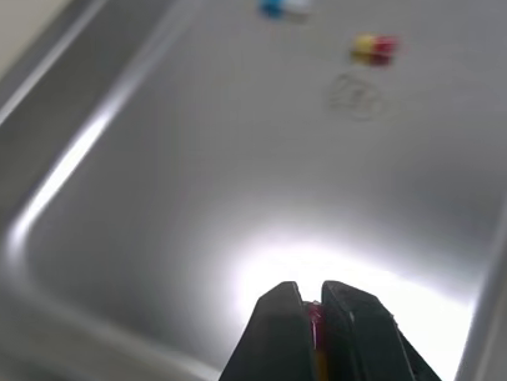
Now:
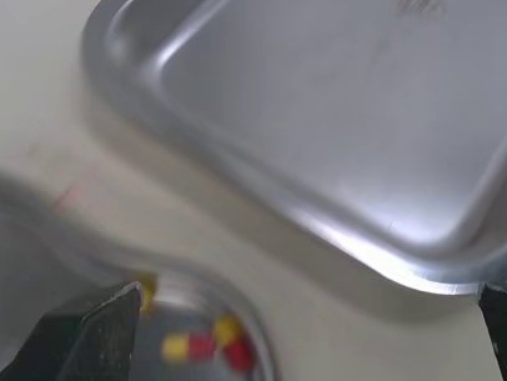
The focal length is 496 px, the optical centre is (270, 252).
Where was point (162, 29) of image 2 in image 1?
[20, 187]
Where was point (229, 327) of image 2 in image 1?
out of view
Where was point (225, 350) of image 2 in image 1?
out of view
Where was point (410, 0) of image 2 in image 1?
[340, 96]
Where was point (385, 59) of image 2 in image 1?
[318, 186]
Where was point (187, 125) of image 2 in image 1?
[62, 341]
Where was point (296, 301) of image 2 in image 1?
out of view
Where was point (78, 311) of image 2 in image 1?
on the gripper
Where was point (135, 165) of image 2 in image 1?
out of view
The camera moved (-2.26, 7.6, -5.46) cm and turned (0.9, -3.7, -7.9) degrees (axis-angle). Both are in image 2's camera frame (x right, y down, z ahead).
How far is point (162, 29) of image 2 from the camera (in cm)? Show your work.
In image 1: (20, 187)
Lens distortion: small
Without the rotation = (20, 187) rotated by (-0.9, 3.7, 7.9) degrees = (70, 166)
Shift in y = 166 - 29 = 137 px
Pixels from centre = 166 - 252 = -86 px
Depth = (focal length * move down - pixels from centre * move ahead) / shift = (496 * 7.6 - (-86) * (-5.46)) / 137 = (3769.6 - 469.56) / 137 = 3300.04 / 137 = 24.1 cm
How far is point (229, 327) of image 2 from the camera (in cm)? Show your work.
In image 1: out of view, so can't triangulate
Depth by eye ~ 17.3 cm
